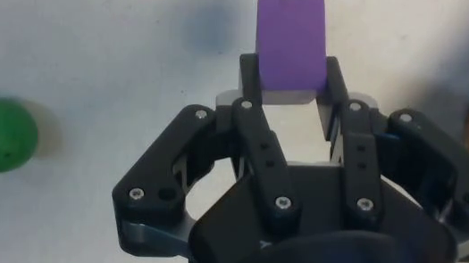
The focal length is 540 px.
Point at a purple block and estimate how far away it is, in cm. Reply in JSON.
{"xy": [291, 24], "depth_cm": 20.9}
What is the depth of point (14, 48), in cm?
30.8
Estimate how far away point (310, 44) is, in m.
0.209
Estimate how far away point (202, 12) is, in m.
0.297
